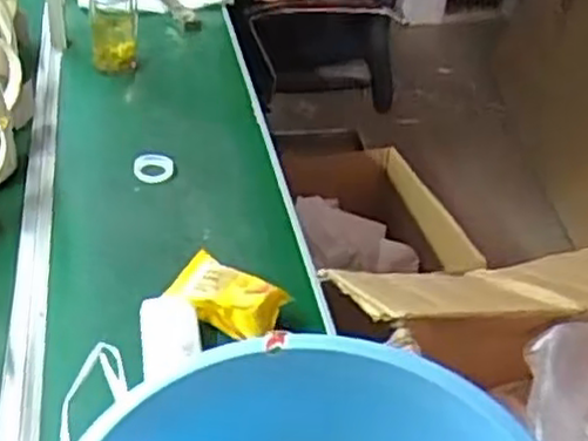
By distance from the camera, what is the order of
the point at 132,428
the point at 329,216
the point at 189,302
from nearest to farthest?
1. the point at 132,428
2. the point at 189,302
3. the point at 329,216

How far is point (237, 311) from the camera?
1.032 m

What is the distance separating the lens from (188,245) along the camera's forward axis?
133.1cm

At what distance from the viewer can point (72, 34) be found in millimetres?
2210

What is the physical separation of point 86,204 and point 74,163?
0.187 meters

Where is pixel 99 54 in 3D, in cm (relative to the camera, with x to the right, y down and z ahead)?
(-50.6, -43.2, 211.3)

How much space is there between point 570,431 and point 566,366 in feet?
0.228

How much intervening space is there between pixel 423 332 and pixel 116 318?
1.390 ft

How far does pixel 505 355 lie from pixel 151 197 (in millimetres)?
658

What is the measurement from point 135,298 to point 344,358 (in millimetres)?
611

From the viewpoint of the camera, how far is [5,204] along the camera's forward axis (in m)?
1.311

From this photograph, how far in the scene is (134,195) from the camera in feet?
4.751

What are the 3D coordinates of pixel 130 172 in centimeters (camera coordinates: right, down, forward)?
(-30.1, -8.8, 149.9)

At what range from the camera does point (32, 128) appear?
63.57 inches

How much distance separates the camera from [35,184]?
140.3 cm

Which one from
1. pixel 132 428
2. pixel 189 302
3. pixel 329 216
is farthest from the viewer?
pixel 329 216

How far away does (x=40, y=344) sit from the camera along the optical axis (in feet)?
3.371

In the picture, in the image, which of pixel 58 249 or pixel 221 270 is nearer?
pixel 221 270

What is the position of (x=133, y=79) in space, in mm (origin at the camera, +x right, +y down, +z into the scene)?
(-431, -379, 2189)

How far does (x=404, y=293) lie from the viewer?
3.979 feet

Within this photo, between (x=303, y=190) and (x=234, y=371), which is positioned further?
(x=303, y=190)

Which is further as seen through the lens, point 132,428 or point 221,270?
point 221,270

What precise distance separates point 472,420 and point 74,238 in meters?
0.826
